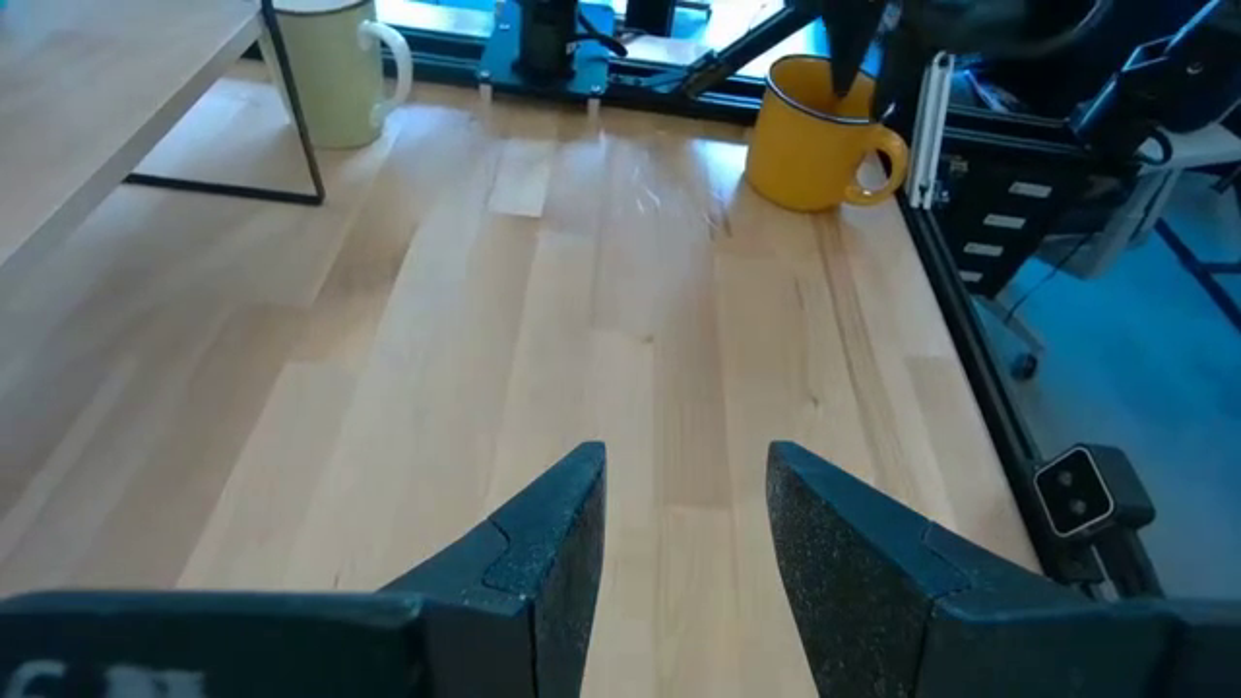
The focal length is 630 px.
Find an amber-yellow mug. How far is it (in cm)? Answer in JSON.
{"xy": [817, 136], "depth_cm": 51.6}
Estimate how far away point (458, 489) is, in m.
0.362
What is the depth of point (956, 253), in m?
0.767
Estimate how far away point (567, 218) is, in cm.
52.7
